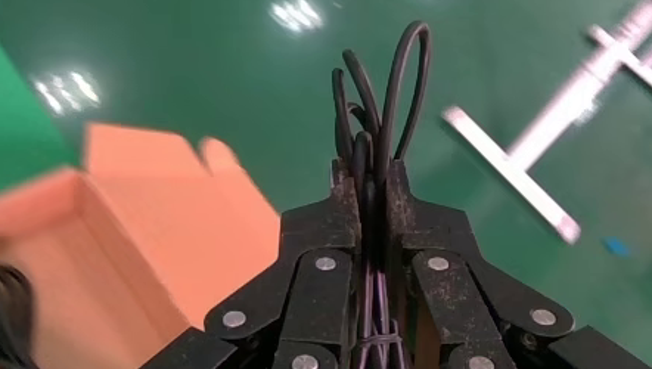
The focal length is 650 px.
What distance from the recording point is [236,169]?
70.0 centimetres

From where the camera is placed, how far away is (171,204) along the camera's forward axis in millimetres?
585

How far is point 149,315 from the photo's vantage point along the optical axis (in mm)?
505

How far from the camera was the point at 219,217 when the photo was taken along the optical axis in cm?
63.4

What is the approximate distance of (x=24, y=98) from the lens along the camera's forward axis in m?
0.604

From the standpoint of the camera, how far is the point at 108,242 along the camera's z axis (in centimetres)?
51.8

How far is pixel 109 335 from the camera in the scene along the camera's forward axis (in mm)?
493

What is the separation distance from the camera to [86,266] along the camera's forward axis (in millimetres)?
519

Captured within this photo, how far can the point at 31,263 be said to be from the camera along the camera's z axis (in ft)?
1.660
